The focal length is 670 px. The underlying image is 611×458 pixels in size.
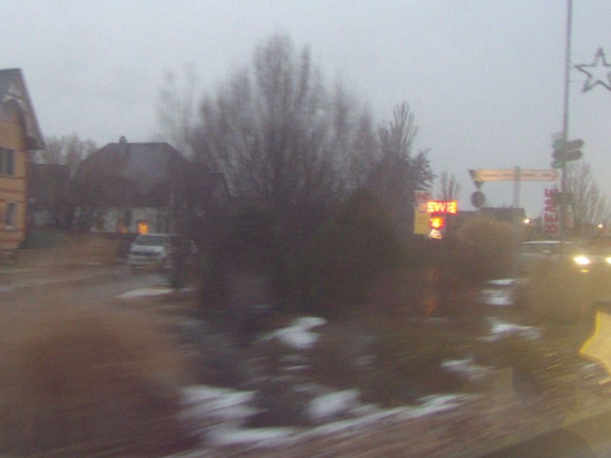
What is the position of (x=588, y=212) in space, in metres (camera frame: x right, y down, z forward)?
(14.87, -0.83, 40.02)

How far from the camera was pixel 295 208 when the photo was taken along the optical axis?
17355 mm

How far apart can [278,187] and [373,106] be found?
3.71 m

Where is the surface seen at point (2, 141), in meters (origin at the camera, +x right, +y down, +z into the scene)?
(-15.70, -4.41, 32.57)

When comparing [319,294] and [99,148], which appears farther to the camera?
[99,148]

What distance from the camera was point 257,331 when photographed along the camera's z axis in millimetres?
9182

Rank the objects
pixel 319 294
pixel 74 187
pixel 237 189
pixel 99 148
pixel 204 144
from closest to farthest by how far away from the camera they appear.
pixel 319 294 → pixel 204 144 → pixel 237 189 → pixel 74 187 → pixel 99 148

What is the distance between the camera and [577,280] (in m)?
12.5

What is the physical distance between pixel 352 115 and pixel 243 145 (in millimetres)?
3403

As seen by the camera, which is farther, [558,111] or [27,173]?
[27,173]

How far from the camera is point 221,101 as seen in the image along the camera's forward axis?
19452 millimetres

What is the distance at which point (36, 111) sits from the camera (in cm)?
3470

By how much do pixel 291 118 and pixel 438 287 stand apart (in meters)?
8.96

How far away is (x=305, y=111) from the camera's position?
17549 millimetres

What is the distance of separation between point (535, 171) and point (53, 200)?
31.7 metres

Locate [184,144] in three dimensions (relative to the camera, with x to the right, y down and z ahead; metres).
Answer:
(-3.13, -2.11, 17.08)

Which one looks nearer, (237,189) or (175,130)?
(175,130)

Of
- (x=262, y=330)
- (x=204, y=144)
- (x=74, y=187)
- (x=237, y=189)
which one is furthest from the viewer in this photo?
(x=74, y=187)

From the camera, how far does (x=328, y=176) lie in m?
17.6

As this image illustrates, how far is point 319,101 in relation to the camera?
63.0 feet

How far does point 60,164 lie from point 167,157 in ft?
105

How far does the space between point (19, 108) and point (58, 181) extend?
7.16m

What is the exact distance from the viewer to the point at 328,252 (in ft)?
40.0
